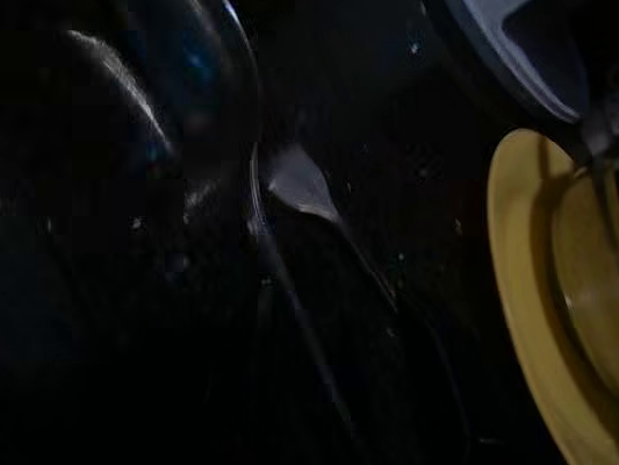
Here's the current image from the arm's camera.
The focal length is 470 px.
[request] Estimate how far from the lens the point at 237,105 is.
[reply] Roughly 123 mm.
[request] Estimate the distance from the camera to the point at 121,64.
[reply] Roughly 104 mm.
[request] What's the straight distance from the point at 121,64 over to the point at 275,4?
[reply] Roughly 105 mm.
[request] If I drew a straight line from the point at 332,106 to the point at 237,105, how long would it be?
[reply] Roughly 75 mm.
[request] How much farther off is the point at 345,29 than the point at 275,4?
[reply] Roughly 31 mm.
[request] For the point at 332,106 and the point at 119,344, which is farther from the camera?
[reply] The point at 332,106.
[request] Taking depth into account, what's the distance between the point at 119,344 and the point at 408,134?
[reply] Roughly 174 mm.
